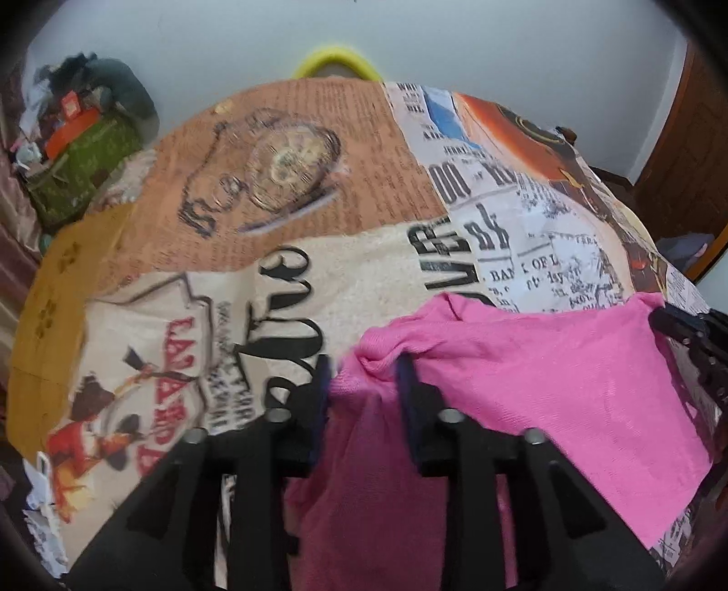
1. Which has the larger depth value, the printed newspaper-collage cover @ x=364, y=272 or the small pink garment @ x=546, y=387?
The printed newspaper-collage cover.
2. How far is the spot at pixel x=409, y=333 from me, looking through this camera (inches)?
Approximately 5 in.
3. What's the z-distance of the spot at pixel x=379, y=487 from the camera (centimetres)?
Approximately 9 cm.
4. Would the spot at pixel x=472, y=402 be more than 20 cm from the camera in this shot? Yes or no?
No.
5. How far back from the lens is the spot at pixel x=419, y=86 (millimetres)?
Approximately 394 mm.
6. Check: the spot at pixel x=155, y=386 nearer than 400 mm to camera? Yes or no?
Yes.
